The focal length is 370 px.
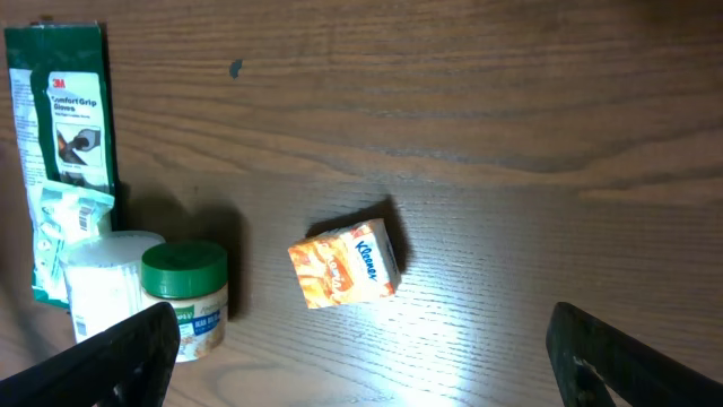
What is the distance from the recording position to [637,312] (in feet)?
0.747

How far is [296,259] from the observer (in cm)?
27.5

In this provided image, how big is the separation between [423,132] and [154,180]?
0.256 m

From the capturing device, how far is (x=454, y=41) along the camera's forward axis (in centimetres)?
23.2

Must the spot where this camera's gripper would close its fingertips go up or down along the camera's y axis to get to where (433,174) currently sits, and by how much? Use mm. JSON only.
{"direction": "up", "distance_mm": 53}

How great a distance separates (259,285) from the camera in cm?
32.7

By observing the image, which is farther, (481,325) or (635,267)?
(481,325)

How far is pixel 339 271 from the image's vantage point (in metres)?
0.260

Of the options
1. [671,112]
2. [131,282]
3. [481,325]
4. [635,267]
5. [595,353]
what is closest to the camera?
[595,353]

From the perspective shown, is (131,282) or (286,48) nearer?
(286,48)

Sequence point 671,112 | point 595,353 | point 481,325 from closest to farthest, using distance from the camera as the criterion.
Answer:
point 595,353
point 671,112
point 481,325

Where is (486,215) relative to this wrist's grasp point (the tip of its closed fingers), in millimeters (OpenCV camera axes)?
(87, -26, 153)

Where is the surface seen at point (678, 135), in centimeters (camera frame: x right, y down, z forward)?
(17.9, -3.7, 20.3)

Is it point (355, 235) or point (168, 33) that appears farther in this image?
point (168, 33)

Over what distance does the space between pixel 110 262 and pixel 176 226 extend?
0.207 feet

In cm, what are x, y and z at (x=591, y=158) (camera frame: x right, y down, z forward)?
(14.1, -2.6, 21.9)

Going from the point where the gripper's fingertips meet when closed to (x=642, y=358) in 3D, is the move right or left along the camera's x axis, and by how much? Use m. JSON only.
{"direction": "right", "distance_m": 0.050}

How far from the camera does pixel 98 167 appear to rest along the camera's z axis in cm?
35.1

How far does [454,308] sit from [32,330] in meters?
0.540

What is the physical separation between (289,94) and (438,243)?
6.19 inches

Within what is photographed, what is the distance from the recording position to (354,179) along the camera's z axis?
0.900 ft

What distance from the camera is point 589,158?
0.220 meters

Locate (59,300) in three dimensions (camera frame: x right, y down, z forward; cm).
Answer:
(-34.2, 11.3, 41.6)

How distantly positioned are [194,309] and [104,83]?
224 millimetres

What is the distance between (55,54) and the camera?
34.1 centimetres

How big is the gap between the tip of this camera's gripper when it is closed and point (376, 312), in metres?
0.204

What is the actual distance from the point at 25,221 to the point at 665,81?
0.610 m
